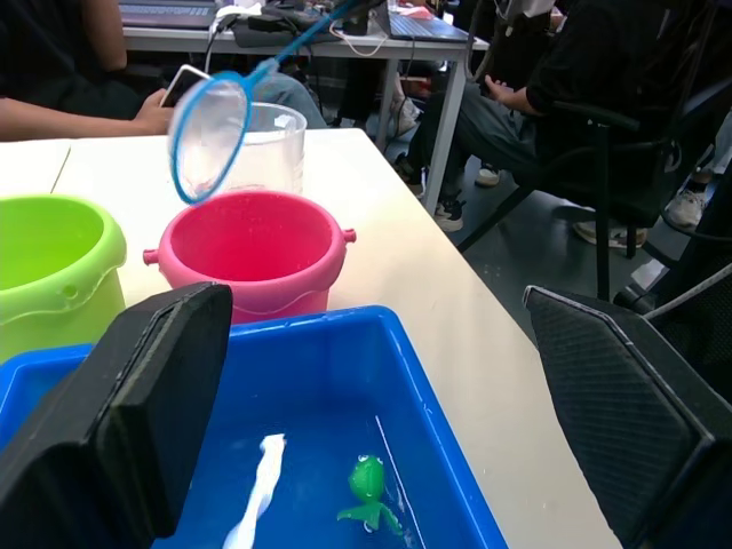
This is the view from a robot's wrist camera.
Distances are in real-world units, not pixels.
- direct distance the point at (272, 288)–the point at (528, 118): 1169 mm
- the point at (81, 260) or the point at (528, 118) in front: the point at (81, 260)
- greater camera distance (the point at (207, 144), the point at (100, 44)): the point at (100, 44)
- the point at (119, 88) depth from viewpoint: 976 mm
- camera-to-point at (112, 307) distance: 273 mm
